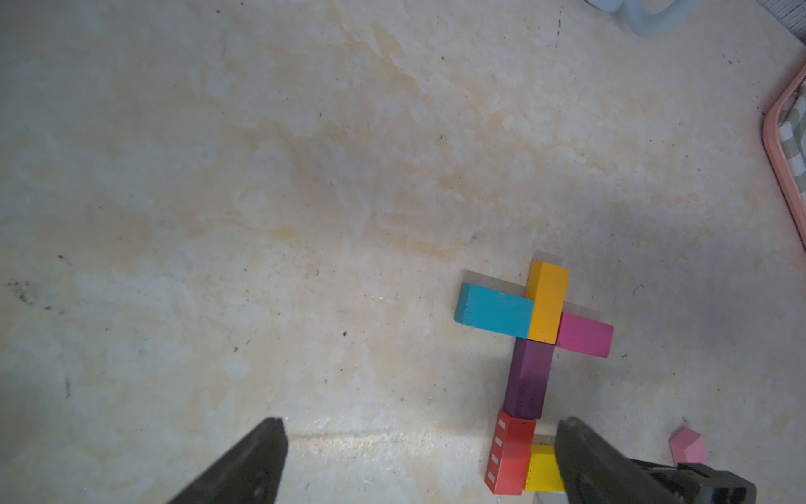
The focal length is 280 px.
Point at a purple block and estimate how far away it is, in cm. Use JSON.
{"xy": [527, 384], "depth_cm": 22.6}
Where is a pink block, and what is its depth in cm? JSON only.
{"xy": [583, 334], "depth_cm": 24.1}
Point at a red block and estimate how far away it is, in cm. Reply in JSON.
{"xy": [510, 452], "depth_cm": 22.3}
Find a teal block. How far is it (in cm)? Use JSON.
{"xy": [499, 312], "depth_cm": 21.7}
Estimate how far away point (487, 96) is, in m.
0.225
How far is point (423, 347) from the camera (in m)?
0.214
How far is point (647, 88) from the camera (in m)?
0.278
